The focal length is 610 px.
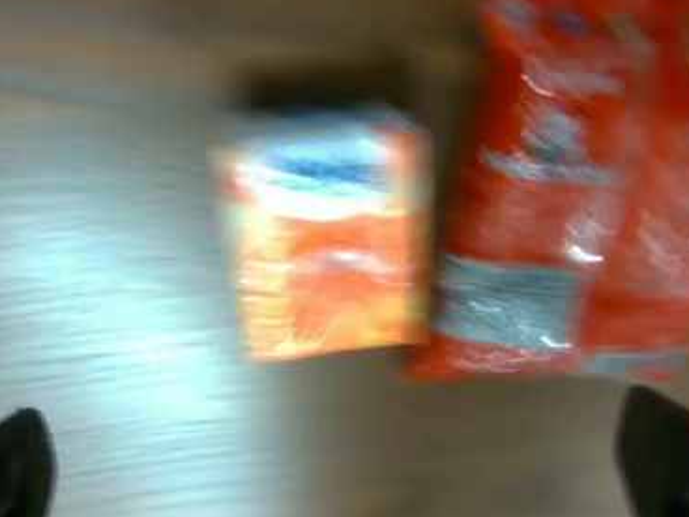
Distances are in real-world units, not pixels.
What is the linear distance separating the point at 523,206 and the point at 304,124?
73 mm

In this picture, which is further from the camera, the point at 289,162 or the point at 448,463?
the point at 448,463

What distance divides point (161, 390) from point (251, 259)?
0.257 ft

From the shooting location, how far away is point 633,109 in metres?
0.180

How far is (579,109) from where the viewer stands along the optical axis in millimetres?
176

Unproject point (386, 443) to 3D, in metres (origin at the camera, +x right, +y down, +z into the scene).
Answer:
(0.018, 0.078, 0.263)

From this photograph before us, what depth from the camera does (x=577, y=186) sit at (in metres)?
0.188

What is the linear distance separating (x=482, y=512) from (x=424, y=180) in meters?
0.178

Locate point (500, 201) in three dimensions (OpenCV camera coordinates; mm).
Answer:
(48, -18, 188)

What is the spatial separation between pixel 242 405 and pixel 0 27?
5.97 inches

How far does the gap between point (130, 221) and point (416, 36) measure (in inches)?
4.22

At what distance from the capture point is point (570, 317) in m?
0.214

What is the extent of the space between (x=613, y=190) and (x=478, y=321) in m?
0.061

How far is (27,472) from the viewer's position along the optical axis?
97 millimetres

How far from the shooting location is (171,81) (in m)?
0.174

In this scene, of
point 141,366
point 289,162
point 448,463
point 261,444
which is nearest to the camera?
point 289,162

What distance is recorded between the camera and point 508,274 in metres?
0.202

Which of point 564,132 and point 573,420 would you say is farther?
point 573,420

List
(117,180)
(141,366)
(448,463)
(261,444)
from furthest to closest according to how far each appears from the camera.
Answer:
(448,463)
(261,444)
(141,366)
(117,180)

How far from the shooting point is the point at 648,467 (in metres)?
0.088

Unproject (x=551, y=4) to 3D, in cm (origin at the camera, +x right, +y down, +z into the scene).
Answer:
(5.7, -7.0, 16.5)

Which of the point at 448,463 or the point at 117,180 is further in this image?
the point at 448,463

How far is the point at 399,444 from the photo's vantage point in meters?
0.266
